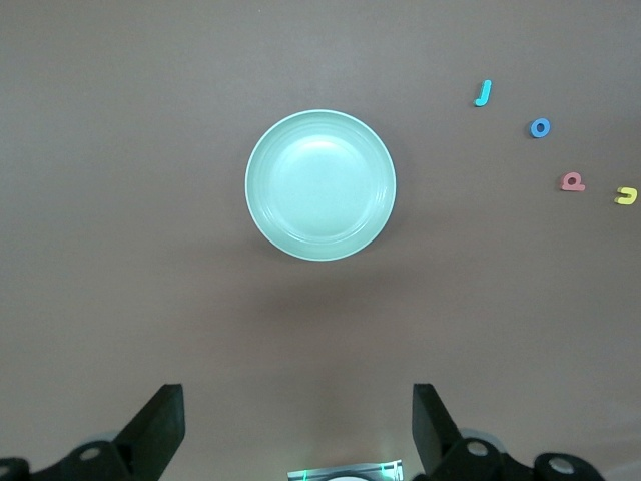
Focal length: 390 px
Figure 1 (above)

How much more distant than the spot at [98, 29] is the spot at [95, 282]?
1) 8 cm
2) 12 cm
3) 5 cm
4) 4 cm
1
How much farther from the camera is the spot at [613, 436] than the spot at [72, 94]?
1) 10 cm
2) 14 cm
2
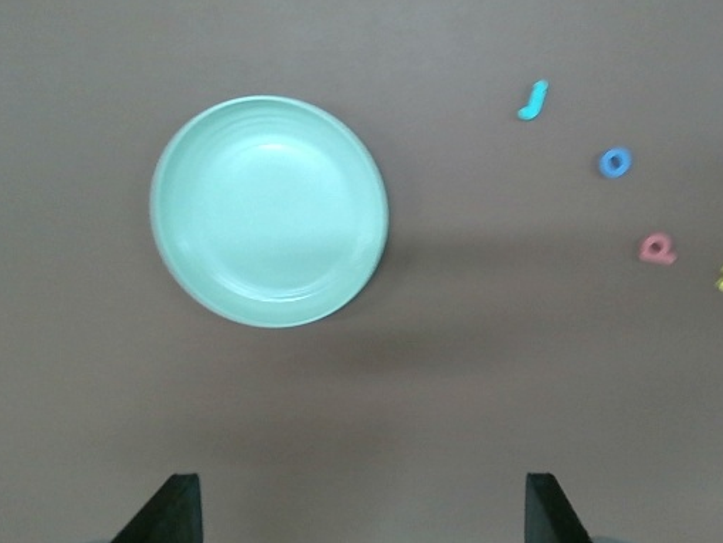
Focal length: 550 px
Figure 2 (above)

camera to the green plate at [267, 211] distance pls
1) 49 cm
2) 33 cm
1
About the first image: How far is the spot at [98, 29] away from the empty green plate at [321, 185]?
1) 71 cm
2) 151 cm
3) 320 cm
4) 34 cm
4
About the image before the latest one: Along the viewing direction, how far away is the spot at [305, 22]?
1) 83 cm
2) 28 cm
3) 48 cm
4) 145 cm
3
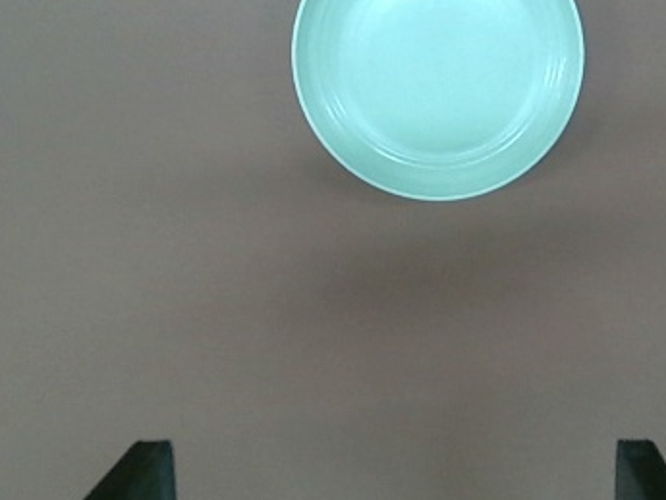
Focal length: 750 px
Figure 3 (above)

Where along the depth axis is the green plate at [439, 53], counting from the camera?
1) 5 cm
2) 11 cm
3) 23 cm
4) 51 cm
4
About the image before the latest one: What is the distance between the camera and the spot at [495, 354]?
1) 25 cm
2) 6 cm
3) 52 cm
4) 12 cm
3
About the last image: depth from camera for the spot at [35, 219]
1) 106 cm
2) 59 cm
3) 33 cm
2
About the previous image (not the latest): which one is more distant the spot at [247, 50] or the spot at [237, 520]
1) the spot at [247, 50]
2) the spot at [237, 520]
2
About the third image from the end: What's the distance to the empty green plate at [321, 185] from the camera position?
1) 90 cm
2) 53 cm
2
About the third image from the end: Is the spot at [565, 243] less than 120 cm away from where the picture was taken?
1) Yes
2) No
1
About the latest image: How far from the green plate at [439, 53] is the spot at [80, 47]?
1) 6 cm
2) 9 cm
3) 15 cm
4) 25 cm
4
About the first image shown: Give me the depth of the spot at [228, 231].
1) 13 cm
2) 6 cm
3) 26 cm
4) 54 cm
4
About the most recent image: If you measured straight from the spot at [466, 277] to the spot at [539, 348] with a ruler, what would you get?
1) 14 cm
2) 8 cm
2
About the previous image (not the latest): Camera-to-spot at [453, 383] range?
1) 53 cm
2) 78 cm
1
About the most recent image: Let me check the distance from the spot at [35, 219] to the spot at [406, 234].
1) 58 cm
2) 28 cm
2
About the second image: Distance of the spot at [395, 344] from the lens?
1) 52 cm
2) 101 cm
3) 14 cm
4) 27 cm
1
